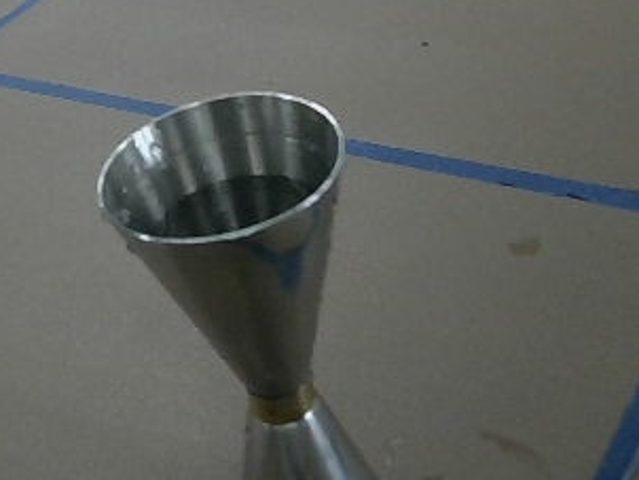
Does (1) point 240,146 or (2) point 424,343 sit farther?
(2) point 424,343

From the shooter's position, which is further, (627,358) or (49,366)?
(49,366)

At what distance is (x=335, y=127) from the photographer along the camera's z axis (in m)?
0.188

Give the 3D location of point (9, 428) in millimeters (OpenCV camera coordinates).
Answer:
(-96, 59, 303)

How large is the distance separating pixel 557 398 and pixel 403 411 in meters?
0.041

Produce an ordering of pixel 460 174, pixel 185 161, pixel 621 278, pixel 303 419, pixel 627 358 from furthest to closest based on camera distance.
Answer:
pixel 460 174
pixel 621 278
pixel 627 358
pixel 303 419
pixel 185 161

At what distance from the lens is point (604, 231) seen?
1.091 feet

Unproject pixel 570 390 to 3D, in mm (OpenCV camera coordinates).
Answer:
(67, 40, 284)

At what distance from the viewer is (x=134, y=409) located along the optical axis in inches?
11.85

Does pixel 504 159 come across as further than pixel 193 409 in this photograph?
Yes

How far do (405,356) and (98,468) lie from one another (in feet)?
0.314

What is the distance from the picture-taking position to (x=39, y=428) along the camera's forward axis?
301 millimetres

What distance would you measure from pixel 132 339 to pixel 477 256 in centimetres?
11.6

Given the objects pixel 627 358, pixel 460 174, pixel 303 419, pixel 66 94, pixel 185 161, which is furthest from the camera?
pixel 66 94

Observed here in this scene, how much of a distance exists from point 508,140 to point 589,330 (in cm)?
10.1

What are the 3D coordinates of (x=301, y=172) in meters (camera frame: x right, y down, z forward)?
(-0.004, -0.014, 0.202)

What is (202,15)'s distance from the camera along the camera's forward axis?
512mm

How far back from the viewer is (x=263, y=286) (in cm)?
18.2

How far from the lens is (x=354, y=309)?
321 mm

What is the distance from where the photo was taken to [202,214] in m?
0.207

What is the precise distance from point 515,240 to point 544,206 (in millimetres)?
20

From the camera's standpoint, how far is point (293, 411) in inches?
8.67

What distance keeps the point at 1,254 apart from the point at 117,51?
162mm
